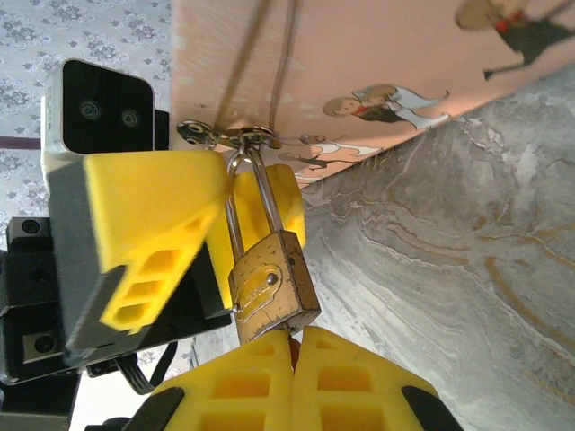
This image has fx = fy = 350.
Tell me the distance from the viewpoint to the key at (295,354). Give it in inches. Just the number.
3.1
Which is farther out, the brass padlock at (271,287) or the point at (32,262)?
point at (32,262)
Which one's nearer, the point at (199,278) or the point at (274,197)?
point at (274,197)
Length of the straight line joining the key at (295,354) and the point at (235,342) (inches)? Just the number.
12.4
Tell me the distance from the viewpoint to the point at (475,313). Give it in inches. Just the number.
4.0
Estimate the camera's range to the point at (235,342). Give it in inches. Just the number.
14.6
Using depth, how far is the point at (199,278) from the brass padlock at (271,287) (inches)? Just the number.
2.6
